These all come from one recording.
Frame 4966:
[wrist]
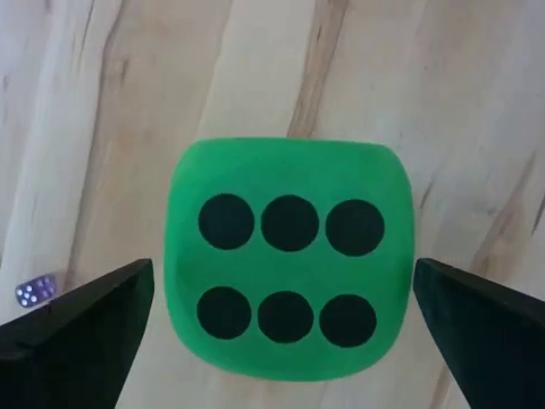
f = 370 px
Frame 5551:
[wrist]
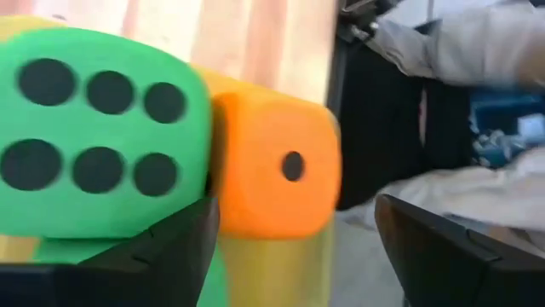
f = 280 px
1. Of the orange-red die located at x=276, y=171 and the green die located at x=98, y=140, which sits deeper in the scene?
The farther one is the orange-red die.
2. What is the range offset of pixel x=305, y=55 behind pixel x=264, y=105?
12.4 cm.
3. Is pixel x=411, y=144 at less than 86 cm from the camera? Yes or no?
Yes
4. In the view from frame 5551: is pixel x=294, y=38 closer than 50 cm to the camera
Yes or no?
Yes
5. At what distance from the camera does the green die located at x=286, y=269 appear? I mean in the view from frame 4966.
About 11.0 cm from the camera.
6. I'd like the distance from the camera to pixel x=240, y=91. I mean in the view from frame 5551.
That's 14.7 cm.
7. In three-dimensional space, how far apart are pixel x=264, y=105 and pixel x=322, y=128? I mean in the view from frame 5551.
roughly 4.0 cm
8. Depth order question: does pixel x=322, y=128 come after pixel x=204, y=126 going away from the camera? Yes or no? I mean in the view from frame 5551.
Yes
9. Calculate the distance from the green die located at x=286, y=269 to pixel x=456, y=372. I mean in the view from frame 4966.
Close to 5.0 cm.
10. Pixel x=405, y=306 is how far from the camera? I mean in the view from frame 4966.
11.4 cm or so.
